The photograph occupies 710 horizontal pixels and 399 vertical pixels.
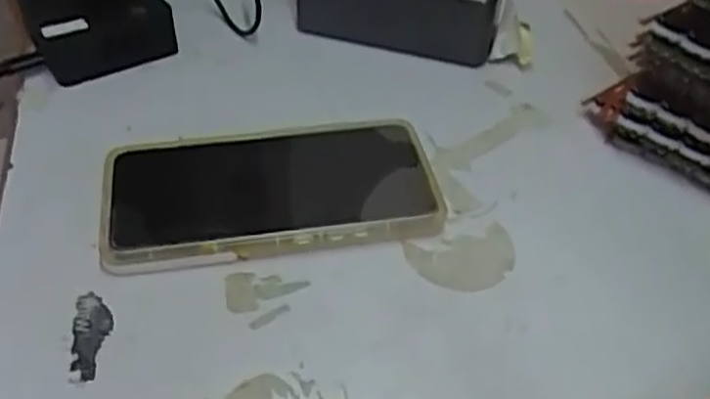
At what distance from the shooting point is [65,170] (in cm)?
43.2

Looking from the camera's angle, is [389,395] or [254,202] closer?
[389,395]

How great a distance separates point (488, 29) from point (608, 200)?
0.145 metres

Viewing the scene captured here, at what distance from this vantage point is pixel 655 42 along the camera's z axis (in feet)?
1.288

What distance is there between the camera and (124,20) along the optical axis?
0.458m

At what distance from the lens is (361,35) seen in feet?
1.594

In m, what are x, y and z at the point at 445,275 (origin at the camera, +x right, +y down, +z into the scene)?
(0.044, 0.036, 0.355)

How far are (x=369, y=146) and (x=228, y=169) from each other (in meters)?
0.078

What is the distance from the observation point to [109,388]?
12.03 inches

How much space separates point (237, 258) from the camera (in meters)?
0.349

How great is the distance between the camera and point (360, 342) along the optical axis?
1.058 ft

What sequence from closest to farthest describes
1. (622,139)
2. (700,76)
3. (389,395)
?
(389,395)
(700,76)
(622,139)

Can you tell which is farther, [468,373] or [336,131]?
[336,131]

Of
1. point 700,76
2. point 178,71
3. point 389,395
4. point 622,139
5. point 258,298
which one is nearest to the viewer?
point 389,395

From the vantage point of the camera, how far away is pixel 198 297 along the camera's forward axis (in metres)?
0.337

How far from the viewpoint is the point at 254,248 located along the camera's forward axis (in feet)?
1.147

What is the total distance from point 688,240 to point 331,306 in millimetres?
188

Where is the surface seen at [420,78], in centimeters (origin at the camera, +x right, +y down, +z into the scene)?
(4.3, -8.1, 49.3)

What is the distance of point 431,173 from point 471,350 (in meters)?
0.114

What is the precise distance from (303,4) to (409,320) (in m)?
0.251

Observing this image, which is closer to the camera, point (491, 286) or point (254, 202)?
point (491, 286)

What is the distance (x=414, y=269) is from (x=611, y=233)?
0.105 m

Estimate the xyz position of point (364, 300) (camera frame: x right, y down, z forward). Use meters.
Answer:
(0.004, 0.046, 0.339)
